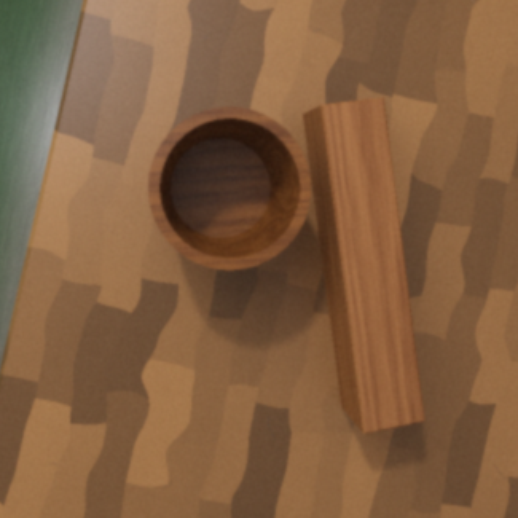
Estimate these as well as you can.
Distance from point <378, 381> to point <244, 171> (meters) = 0.105 m
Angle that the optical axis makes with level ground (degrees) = 80°
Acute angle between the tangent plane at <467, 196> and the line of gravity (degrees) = 90°
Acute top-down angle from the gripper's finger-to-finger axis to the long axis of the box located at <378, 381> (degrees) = 83°
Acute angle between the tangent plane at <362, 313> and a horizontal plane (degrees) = 0°
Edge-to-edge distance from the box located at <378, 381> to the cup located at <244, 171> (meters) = 0.012 m
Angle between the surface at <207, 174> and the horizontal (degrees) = 0°
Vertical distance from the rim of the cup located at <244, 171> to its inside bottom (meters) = 0.043 m
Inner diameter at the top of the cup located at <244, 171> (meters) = 0.052 m
